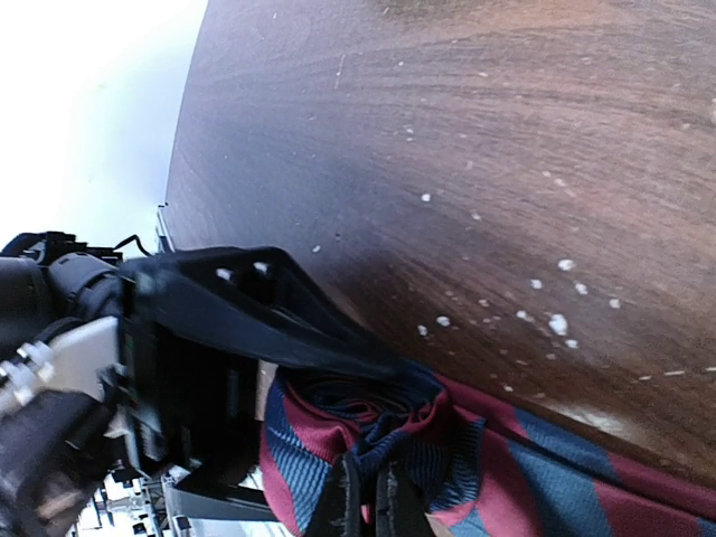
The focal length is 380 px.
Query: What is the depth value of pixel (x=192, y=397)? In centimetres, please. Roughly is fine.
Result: 13
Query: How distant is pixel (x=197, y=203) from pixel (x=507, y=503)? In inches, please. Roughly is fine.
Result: 15
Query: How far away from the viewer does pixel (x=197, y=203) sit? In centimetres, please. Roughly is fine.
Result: 38
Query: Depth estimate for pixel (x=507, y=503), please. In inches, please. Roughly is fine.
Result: 4
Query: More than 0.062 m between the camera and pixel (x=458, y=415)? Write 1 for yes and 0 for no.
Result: 1
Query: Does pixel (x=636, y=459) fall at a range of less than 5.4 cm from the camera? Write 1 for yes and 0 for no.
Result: 0
